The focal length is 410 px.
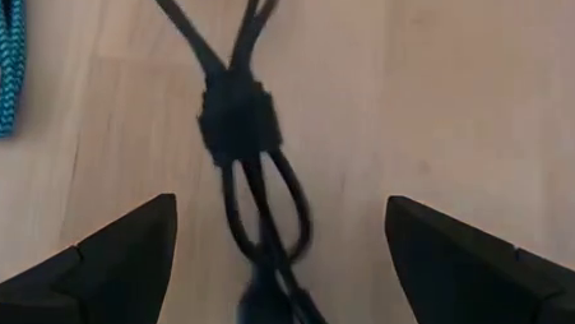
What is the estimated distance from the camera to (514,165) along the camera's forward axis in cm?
12.9

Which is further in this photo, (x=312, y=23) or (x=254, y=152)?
(x=312, y=23)

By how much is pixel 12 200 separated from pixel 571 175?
0.170 metres

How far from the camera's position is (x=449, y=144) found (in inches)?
5.10

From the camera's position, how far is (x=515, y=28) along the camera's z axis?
0.443 ft

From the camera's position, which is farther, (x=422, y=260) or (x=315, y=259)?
(x=315, y=259)

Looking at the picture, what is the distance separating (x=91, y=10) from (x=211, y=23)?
0.137 feet

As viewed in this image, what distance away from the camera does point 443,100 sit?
13.1 cm

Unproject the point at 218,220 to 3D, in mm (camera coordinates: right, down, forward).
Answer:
(-21, 17, 124)

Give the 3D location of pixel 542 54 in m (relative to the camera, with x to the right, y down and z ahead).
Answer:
(0.078, -0.034, 0.134)

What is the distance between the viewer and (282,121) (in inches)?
5.07

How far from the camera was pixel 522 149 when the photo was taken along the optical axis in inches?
5.11

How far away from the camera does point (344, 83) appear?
131 mm

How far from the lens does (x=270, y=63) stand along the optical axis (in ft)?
0.431

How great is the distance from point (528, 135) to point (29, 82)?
158mm

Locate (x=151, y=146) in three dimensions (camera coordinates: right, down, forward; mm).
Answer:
(-43, -5, 127)

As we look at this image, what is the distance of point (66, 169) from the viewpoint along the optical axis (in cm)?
12.5

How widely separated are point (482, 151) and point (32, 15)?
6.01 inches

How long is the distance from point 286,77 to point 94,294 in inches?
3.53

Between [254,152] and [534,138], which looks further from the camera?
[534,138]

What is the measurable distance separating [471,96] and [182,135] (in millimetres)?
90
